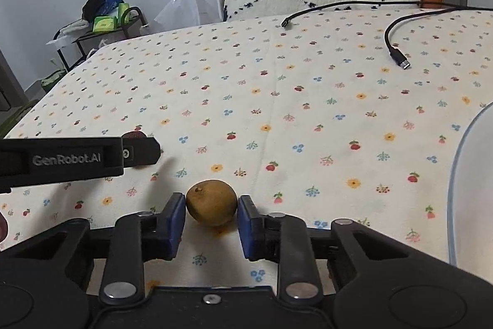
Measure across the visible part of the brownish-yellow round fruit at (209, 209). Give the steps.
Real span ~ 2.5 cm
Opposite edges: (206, 227), (216, 179)
Span in pixels = sqrt((216 - 206)**2 + (227 - 179)**2) = 49 px
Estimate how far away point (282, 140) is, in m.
0.21
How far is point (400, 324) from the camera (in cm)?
4.1
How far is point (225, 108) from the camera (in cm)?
26.1
